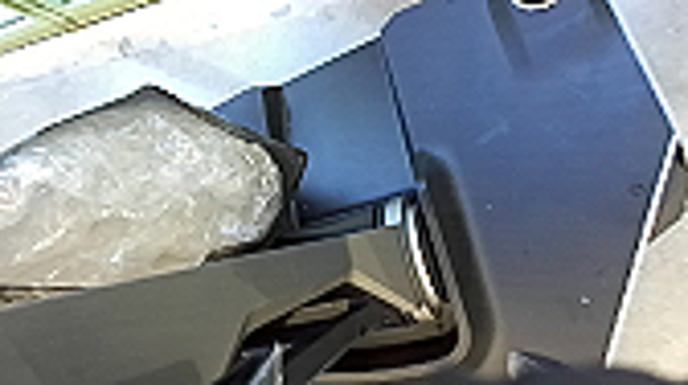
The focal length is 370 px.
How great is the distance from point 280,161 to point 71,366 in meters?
0.24

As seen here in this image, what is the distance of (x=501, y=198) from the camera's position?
1.199 feet

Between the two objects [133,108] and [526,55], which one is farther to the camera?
[526,55]

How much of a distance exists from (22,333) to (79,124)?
195 mm

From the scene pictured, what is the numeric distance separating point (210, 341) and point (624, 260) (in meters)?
0.34

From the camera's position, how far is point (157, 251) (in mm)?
287

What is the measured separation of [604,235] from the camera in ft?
1.09

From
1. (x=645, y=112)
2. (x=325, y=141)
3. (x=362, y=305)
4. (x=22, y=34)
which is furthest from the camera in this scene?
(x=22, y=34)

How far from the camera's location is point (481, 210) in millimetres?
368

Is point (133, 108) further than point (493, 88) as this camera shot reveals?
No

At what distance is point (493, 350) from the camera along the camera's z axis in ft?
1.10

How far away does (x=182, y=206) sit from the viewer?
11.61 inches

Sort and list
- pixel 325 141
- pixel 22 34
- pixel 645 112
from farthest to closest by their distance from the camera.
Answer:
pixel 22 34, pixel 325 141, pixel 645 112

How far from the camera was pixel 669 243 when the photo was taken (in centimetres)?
53.8

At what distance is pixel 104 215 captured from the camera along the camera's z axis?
269mm

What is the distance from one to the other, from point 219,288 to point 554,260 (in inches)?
12.09

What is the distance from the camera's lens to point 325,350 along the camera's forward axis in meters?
0.21

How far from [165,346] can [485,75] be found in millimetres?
380

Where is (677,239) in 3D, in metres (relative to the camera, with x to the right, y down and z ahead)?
(0.486, 0.069, 0.536)

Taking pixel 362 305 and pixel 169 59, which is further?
pixel 169 59

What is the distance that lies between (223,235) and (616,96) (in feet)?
1.24

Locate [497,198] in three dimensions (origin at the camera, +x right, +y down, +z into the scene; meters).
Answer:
(0.153, 0.006, 0.367)

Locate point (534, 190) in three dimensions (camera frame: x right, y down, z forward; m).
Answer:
(0.186, -0.002, 0.359)
